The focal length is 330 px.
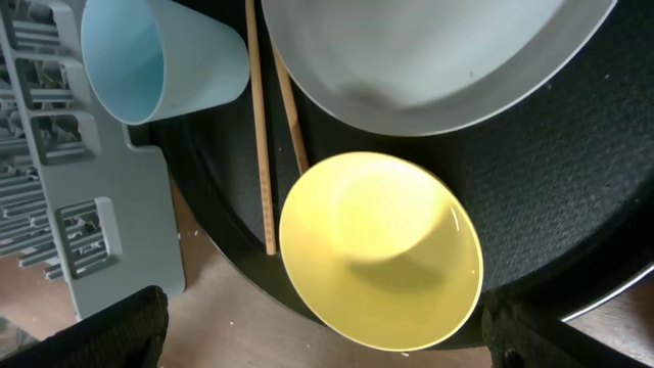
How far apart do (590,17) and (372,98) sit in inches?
4.32

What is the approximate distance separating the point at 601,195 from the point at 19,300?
902 millimetres

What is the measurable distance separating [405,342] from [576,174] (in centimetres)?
13.0

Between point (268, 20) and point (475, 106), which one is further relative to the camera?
point (268, 20)

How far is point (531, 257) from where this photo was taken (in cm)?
18.9

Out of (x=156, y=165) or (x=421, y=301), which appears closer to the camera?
(x=421, y=301)

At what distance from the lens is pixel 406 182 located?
20.8 centimetres

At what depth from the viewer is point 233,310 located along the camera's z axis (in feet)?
1.102

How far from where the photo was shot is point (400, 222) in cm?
22.0

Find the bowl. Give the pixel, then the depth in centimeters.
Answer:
(384, 250), 23.0 centimeters

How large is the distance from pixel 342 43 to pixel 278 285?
0.627ft

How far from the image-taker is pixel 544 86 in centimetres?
16.8

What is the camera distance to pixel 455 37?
0.592 feet

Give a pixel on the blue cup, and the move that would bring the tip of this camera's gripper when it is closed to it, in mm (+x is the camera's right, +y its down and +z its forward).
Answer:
(152,61), offset (-118, -119, 133)

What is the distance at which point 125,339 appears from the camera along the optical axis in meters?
0.076

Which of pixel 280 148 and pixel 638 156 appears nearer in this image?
pixel 638 156

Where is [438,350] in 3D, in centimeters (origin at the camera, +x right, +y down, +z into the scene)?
(7.6, 11.1, 21.8)

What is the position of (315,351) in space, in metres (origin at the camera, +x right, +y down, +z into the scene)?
(-0.008, 0.151, 0.296)

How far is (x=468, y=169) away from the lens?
195mm
